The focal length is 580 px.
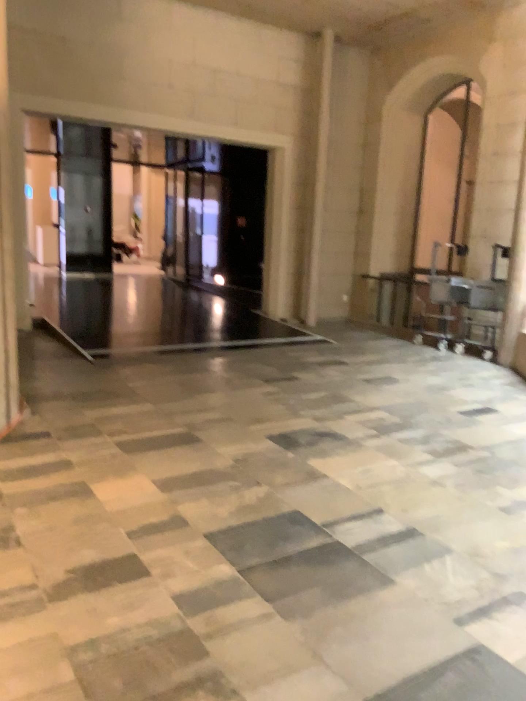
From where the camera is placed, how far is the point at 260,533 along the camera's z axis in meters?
2.95

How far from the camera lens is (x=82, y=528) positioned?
294 cm

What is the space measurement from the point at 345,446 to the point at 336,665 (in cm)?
225

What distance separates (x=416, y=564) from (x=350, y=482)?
3.06 feet

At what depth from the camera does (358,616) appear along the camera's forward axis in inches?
92.4

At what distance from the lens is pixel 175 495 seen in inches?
131

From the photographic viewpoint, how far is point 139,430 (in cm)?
437

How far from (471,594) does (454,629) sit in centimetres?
28

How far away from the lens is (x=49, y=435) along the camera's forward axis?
13.7 feet

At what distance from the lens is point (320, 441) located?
14.3 ft

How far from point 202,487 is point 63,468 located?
92 centimetres

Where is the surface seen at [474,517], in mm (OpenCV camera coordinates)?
(1173, 946, 3244)

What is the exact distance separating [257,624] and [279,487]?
127 centimetres

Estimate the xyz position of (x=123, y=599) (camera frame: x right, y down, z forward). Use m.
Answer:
(-0.58, 1.03, 2.39)

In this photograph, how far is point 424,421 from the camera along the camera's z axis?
490cm

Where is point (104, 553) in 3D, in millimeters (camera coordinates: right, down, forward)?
(-750, 960, 2721)

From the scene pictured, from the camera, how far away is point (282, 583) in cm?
254
